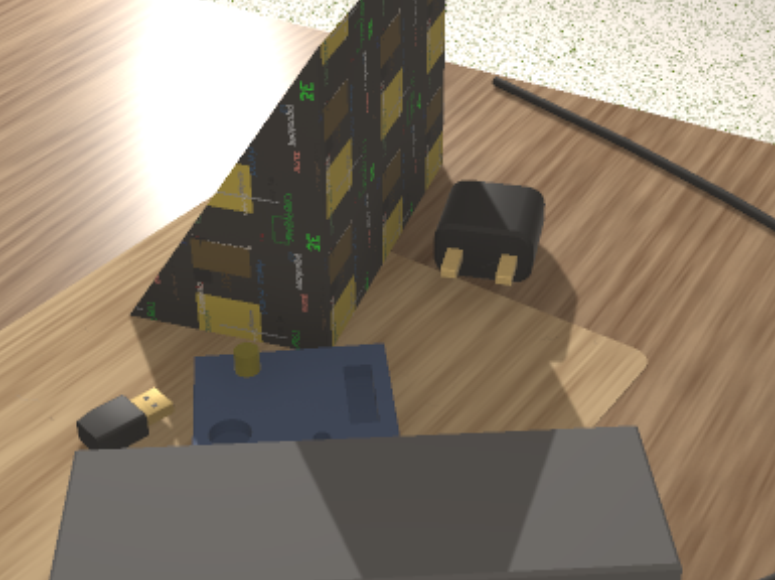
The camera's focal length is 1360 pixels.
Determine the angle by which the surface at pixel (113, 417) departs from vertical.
89 degrees
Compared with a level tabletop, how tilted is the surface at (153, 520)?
0 degrees
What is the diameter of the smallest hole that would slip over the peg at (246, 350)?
0.9 cm
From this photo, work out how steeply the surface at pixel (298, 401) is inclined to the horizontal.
0 degrees
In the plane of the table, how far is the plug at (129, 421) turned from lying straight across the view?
42 degrees
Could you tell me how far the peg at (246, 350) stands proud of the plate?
0.9 cm
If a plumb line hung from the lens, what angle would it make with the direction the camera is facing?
55 degrees
